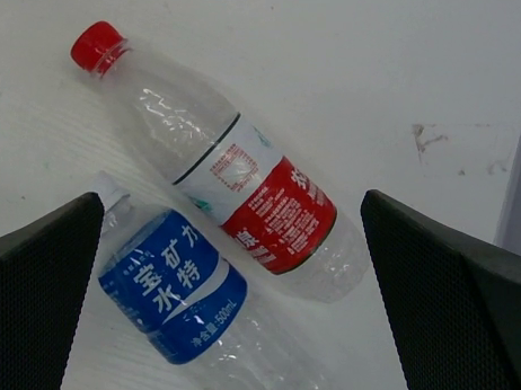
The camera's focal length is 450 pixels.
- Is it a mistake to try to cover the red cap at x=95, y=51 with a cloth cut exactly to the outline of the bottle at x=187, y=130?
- no
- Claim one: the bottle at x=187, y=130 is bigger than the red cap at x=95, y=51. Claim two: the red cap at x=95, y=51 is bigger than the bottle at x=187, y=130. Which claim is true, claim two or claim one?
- claim one
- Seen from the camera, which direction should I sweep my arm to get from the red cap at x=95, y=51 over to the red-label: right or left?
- right
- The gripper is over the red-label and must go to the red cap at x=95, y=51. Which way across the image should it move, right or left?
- left
